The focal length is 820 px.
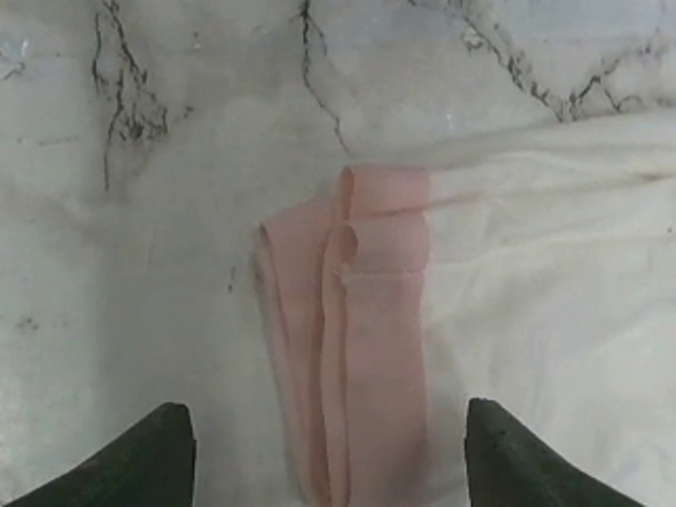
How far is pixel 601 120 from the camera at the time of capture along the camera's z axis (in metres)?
0.178

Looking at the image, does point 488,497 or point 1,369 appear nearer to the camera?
point 488,497

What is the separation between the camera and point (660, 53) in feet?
0.601

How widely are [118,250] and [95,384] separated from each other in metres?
0.027

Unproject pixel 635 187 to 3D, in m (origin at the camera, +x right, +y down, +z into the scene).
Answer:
(0.063, -0.014, 0.174)

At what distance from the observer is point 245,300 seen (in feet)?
0.556

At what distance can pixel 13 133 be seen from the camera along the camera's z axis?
15.9 centimetres

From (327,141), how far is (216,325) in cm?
4.4

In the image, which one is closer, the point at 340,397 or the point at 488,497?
the point at 488,497

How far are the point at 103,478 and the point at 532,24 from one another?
12.8 centimetres

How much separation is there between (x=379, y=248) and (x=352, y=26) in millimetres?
46

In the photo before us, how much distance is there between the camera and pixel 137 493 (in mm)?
110

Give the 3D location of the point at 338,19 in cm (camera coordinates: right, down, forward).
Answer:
(0.0, -4.7, 17.0)

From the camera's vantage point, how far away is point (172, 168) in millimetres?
165

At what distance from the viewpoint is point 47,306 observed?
0.532 ft

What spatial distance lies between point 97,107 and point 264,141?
0.033m

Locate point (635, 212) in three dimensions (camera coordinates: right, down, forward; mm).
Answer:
(63, -9, 173)

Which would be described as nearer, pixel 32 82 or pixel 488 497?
pixel 488 497

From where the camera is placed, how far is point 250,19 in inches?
6.55

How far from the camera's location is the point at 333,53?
0.557 feet

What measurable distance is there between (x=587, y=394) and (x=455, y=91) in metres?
0.070
